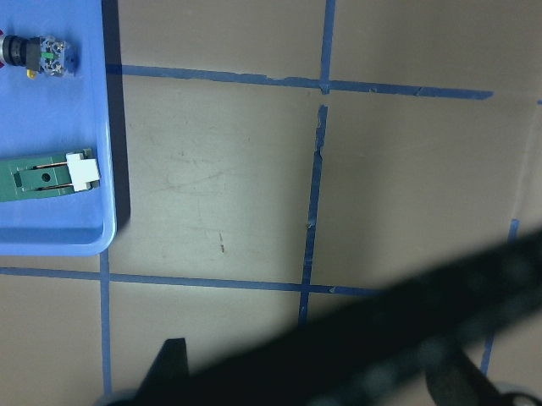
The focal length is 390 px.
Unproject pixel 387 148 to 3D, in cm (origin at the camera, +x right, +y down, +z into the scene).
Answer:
(12.6, -6.0, 43.8)

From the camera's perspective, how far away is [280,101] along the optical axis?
0.424 metres

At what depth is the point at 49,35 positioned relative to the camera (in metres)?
0.404

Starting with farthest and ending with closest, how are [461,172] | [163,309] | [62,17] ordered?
[163,309] > [461,172] > [62,17]

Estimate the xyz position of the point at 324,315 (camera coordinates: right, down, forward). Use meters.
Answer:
(0.062, 0.141, 0.485)

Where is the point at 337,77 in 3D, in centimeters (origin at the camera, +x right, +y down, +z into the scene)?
(6.7, -13.4, 41.9)

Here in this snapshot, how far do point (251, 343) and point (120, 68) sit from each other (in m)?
0.355

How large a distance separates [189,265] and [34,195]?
18.1 cm

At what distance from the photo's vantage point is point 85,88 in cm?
41.7

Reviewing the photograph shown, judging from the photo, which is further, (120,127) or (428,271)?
(428,271)

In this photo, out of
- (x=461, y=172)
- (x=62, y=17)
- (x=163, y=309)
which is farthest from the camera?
(x=163, y=309)

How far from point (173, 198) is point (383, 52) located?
279 millimetres

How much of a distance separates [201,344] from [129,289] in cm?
11.3

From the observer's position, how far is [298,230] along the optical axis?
458 mm

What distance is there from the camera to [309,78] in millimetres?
419

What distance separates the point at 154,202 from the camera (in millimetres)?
448

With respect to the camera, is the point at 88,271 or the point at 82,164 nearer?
the point at 82,164

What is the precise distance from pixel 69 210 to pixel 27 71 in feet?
0.501

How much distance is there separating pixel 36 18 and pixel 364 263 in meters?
0.445

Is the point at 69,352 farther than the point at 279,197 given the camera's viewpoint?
Yes

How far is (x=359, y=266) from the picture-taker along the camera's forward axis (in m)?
0.470

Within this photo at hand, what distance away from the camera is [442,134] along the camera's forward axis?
17.12 inches

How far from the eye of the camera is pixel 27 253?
435mm
